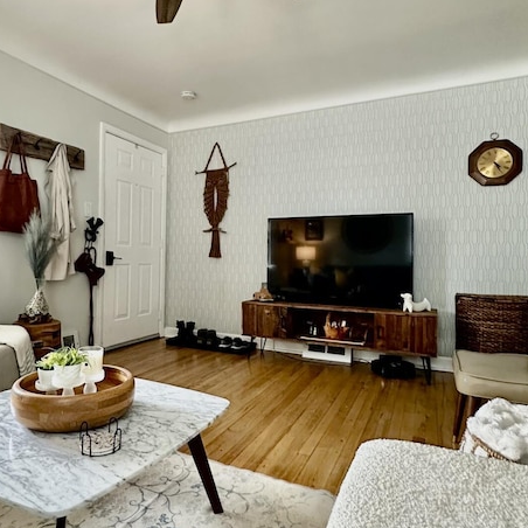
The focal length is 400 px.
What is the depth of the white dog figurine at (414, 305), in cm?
339.1
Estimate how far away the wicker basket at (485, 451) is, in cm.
125.0
